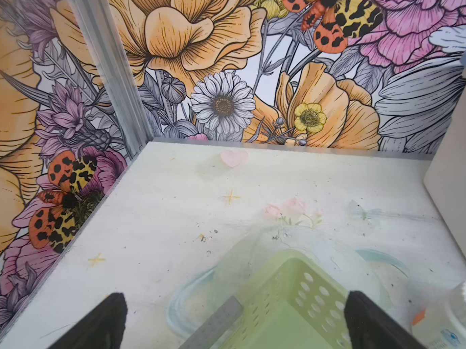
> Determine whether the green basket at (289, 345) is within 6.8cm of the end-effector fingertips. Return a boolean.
False
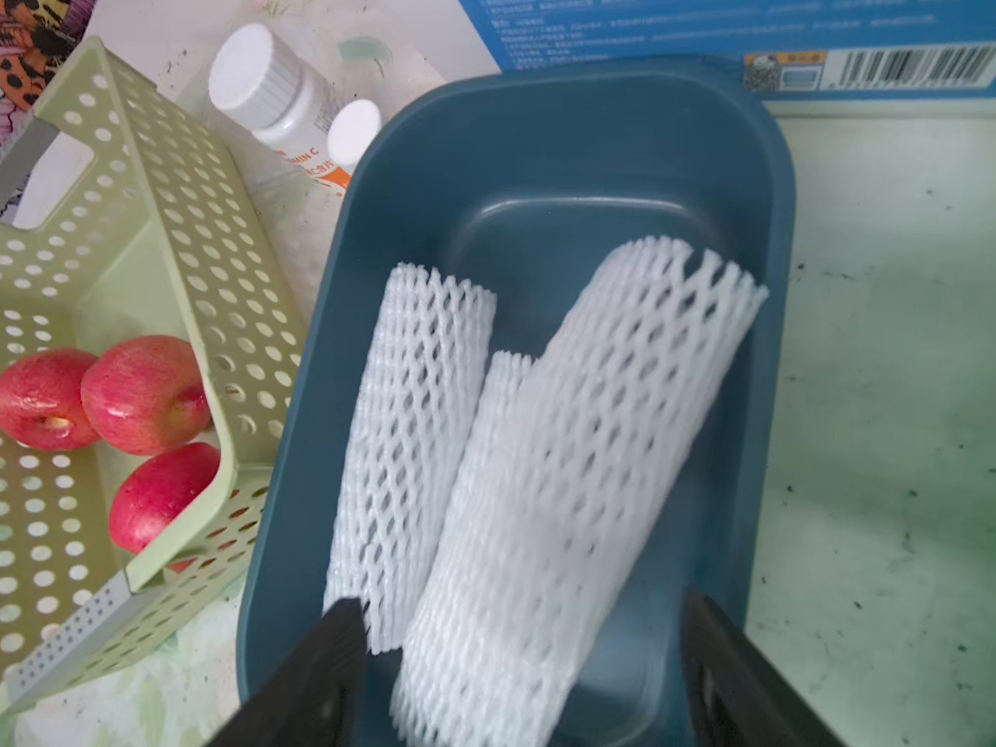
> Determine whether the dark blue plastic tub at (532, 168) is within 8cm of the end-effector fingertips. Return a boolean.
False
